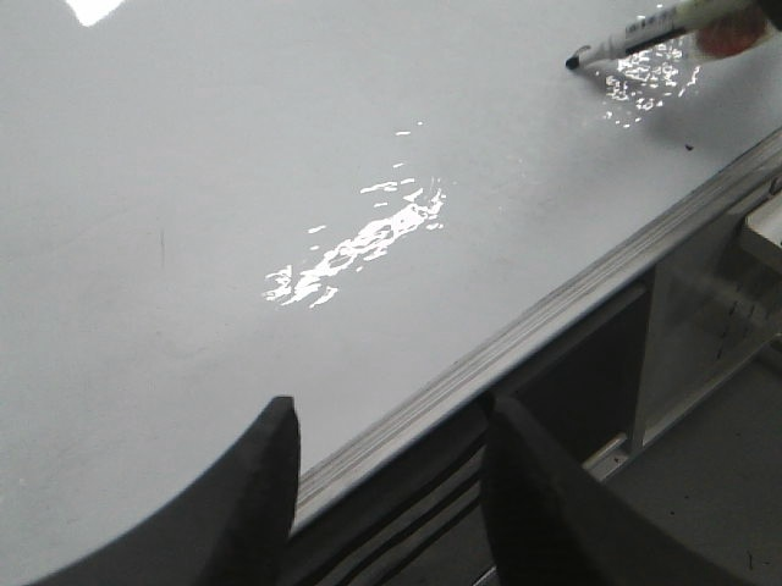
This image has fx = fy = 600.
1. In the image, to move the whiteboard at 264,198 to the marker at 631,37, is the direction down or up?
up
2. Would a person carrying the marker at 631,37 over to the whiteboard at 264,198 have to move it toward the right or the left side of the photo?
left
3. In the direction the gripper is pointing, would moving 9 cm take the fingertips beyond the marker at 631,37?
no
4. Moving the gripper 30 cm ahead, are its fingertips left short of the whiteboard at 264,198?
no
